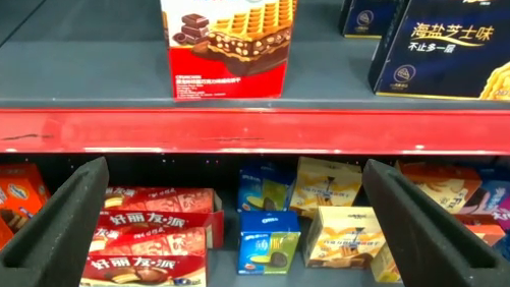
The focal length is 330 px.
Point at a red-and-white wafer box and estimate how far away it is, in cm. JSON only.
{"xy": [228, 44], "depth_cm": 22.9}
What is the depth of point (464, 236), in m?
0.085
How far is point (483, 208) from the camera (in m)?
0.571
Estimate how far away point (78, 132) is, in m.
0.262
